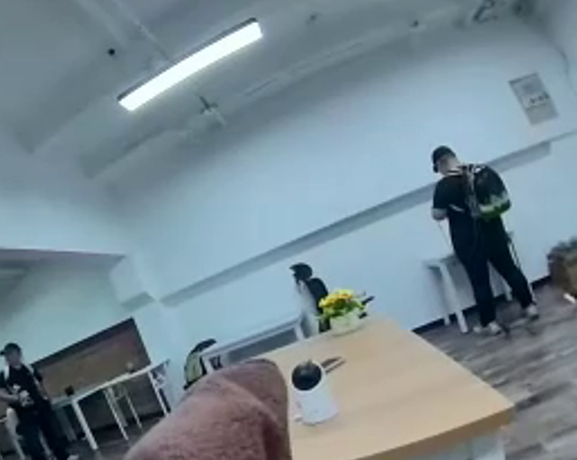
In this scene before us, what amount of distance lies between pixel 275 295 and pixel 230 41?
251.3cm

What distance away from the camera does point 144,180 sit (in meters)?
3.959

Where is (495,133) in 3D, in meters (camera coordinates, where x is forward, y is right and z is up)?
(3.585, 2.234, 1.110)

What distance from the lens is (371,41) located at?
12.126 feet

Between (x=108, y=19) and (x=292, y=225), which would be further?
(x=292, y=225)

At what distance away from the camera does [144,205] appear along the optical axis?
393.1 cm

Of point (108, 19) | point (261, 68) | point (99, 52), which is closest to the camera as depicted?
point (108, 19)

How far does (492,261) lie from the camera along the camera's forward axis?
2768 millimetres

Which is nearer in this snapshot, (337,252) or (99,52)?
(99,52)

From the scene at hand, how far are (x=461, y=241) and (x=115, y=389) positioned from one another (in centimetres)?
424.4

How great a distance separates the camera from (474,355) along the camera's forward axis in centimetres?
234.4

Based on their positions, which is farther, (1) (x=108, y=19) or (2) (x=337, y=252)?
(2) (x=337, y=252)

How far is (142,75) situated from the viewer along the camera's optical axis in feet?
8.951

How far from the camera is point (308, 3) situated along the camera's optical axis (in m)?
3.050

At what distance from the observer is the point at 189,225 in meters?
3.852

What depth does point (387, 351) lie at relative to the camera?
0.875m

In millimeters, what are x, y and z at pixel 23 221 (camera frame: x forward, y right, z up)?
(2291, -2125, 178)

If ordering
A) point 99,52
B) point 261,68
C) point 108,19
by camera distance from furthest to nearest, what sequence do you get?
point 261,68
point 99,52
point 108,19

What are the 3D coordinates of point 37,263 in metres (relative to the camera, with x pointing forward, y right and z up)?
(3.983, -3.513, -0.323)

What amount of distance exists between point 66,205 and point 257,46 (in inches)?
96.23

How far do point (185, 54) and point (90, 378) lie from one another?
398.3cm

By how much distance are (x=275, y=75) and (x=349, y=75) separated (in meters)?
0.890

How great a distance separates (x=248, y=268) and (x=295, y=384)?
3.264 m
